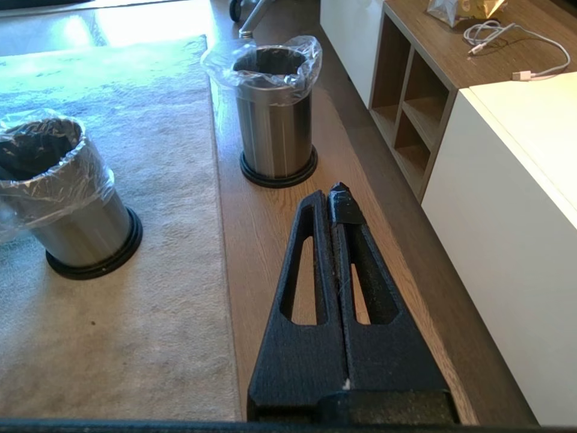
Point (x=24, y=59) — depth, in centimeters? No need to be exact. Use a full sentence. From the viewpoint of this photo, point (x=24, y=59) is 161 centimeters away.
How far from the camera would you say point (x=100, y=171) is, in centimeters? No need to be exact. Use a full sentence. The depth of point (x=100, y=171) is 82 centimeters.
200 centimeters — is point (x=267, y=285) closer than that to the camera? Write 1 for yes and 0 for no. 1
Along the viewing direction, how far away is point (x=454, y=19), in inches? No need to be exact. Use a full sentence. The estimated depth of point (x=454, y=19) from the camera is 30 inches.
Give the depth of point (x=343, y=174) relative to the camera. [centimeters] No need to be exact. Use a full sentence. Measured from the camera, point (x=343, y=174) is 111 centimeters away.
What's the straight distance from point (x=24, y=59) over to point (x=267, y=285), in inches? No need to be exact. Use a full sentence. Point (x=24, y=59) and point (x=267, y=285) are 60 inches apart.
